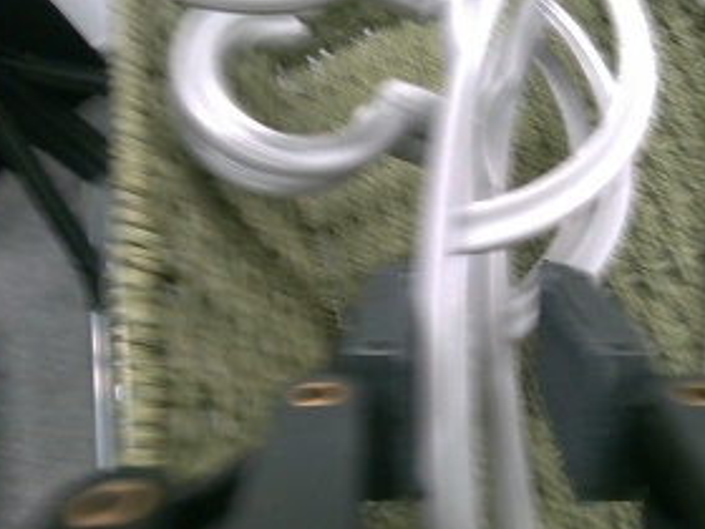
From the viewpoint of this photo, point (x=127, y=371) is 9.5 centimeters away.
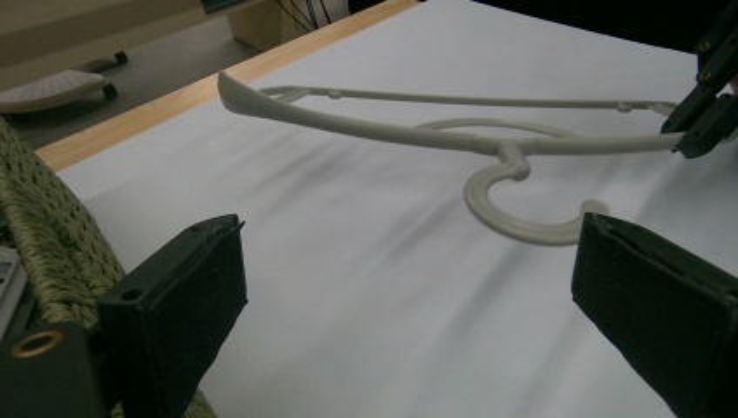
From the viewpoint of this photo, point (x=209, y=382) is 21.8 centimeters away.
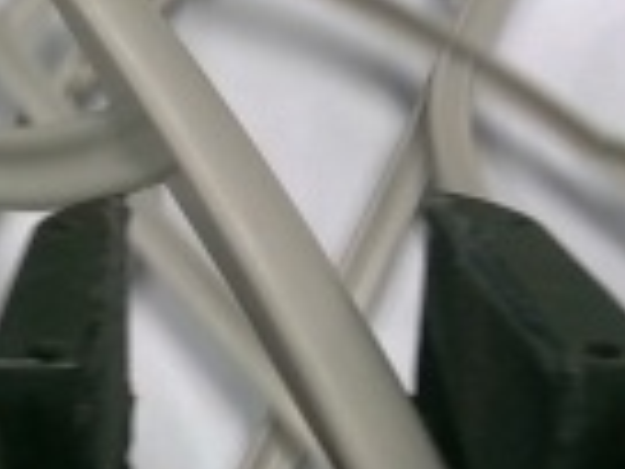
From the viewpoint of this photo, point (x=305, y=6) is 28.0 centimeters away.
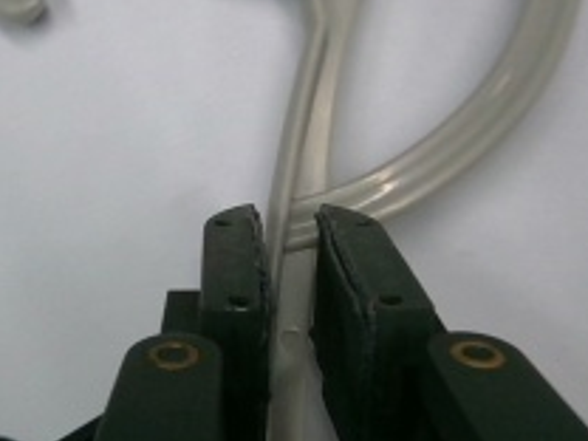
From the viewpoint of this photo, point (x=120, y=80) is 11.7 centimeters away.
